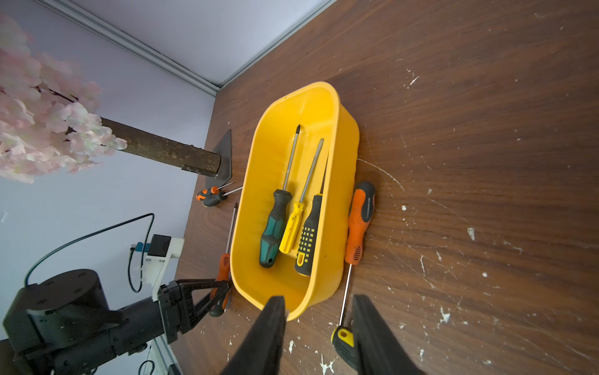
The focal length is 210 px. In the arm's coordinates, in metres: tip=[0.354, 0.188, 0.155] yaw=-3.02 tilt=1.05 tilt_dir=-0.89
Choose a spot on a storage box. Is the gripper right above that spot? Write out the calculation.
Storage box: pixel (348, 136)
Going straight down, the gripper lands at: (416, 292)
Offset right in the image ≈ -0.034 m
Offset up in the image ≈ 0.151 m
Image right, in the arm's axes = (cos(yaw), sin(yaw)) = (cos(-3.02), sin(-3.02)) = (-0.993, -0.121)
Image up, in the arm's axes = (-sin(yaw), cos(yaw)) = (0.121, -0.993)
Move = offset right · image right + offset up · image up = -0.034 · (-0.993, -0.121) + 0.151 · (0.121, -0.993) = (0.052, -0.146) m
Goal = tip + move = (0.354, 0.188) + (0.052, -0.146) = (0.406, 0.042) m
Distance to move = √(0.052² + (-0.146)²) = 0.155 m
Lined up (within 0.02 m)? 0.155 ≥ 0.02, so no
